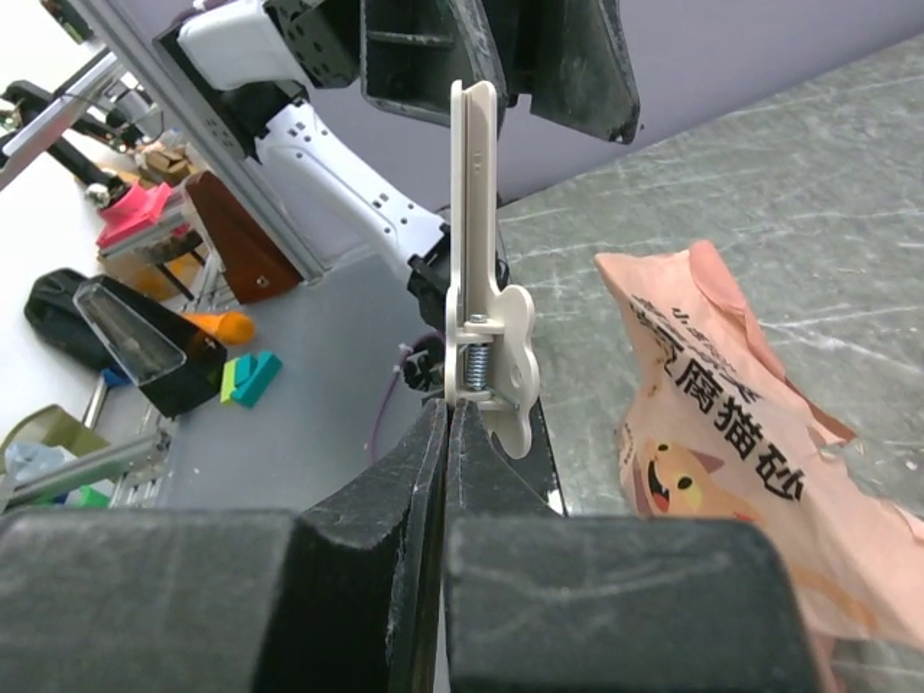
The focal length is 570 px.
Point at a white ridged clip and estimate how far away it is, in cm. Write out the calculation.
Position in the image: (493, 368)
Edge pixels: (492, 84), (492, 432)
Apparent size = 432 - 84 = 348 px
Physical size ~ 9.3 cm
Distance from the camera = focal length * physical size / apparent size = 570 * 9.3 / 348 = 15.2 cm
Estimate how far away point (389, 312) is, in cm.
75.5
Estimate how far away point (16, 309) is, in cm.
229.5
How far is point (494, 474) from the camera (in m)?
0.095
